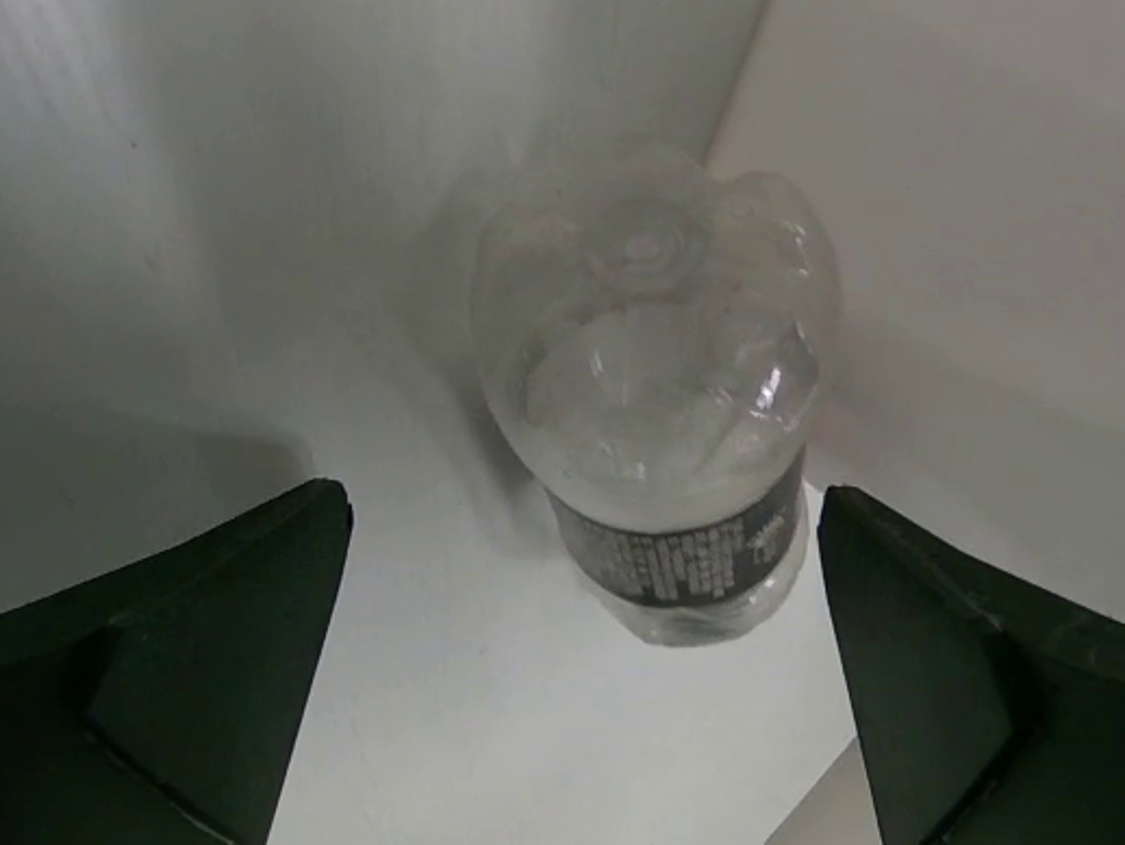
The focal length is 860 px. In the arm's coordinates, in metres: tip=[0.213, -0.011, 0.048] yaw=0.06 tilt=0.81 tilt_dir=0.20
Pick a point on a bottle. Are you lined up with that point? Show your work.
Bottle: at (659, 422)
Where the gripper would land if lowered straight down: (578, 501)
Offset right in the picture ≈ 0.007 m
Offset up in the picture ≈ 0.022 m
Picture right, in the arm's axes = (cos(yaw), sin(yaw)) = (cos(0.06), sin(0.06)) = (0.998, 0.060)
Picture up, in the arm's axes = (-sin(yaw), cos(yaw)) = (-0.060, 0.998)
Move = offset right × picture right + offset up × picture up = 0.007 × (0.998, 0.060) + 0.022 × (-0.060, 0.998) = (0.006, 0.022) m
Target = tip + move = (0.213, -0.011) + (0.006, 0.022) = (0.219, 0.011) m
Length of the move = √(0.006² + 0.022²) = 0.023 m
Lined up (within 0.02 m)? 0.023 ≥ 0.02, so no
